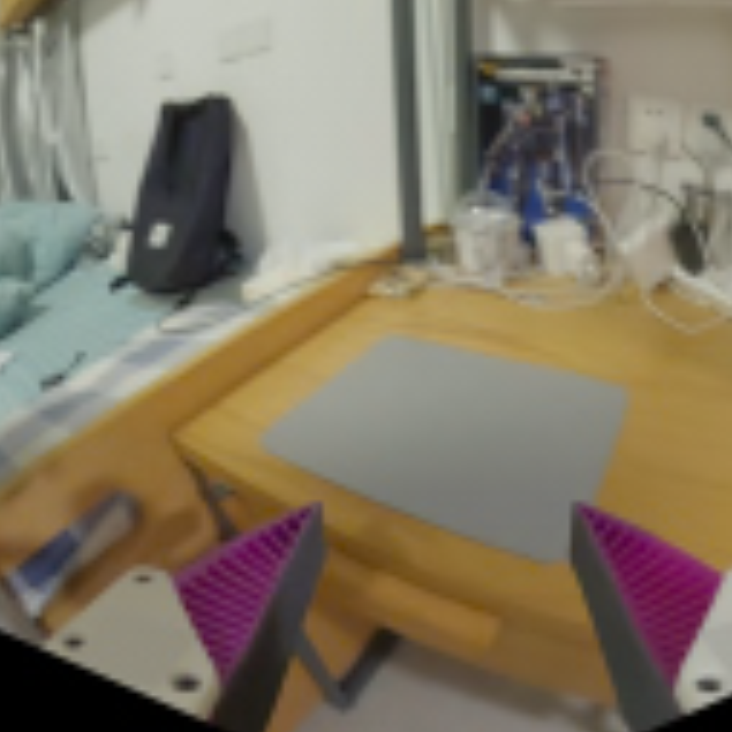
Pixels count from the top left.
est. distance the grey mat at (446, 440) to the spot at pixel (256, 210) (centimetres) = 94.6
foreground pick, the spot at pixel (567, 187) vs the wooden desk at (659, 394) = wooden desk at (659, 394)
camera-to-spot at pixel (481, 446) distance (centimetres) = 38.5
the grey mat at (446, 440) distance to camera (centimetres) = 39.7
the spot at pixel (567, 642) camera range (centimetres) = 26.0
the spot at pixel (625, 383) z distance from camera (centimetres) = 42.5
the wooden desk at (659, 394) to the spot at pixel (631, 112) dist (centimetres) = 45.5
